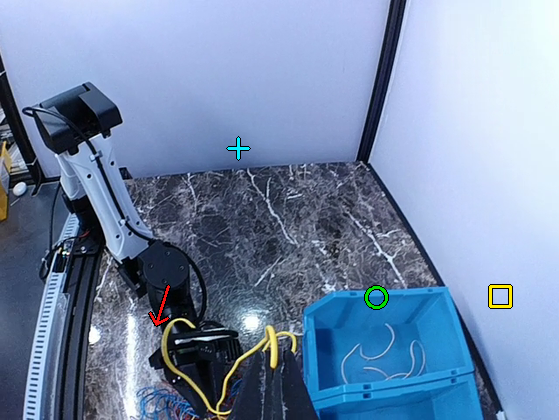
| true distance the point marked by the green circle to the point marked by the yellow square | 263 mm |
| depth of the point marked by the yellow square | 421 mm |
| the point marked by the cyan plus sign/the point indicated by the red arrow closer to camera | the point indicated by the red arrow |
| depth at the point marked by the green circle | 421 mm |
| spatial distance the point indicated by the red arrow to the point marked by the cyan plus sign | 523 mm |
